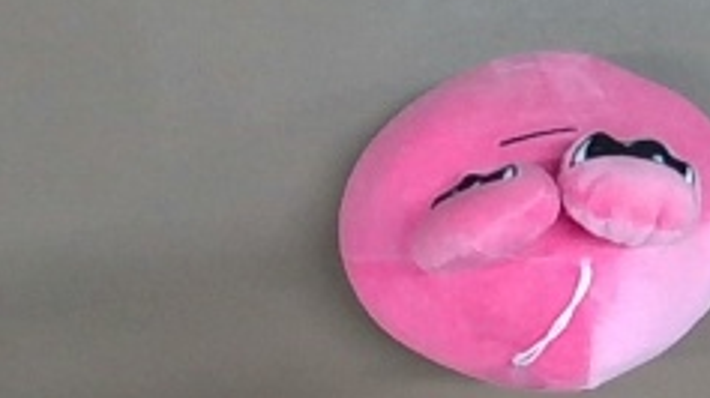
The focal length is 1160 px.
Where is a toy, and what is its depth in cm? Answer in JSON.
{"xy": [543, 219], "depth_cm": 44.3}
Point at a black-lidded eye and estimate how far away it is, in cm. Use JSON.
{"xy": [597, 145], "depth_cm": 45.7}
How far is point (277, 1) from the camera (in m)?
0.606
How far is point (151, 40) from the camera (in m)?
0.610
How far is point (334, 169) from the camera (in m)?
0.617
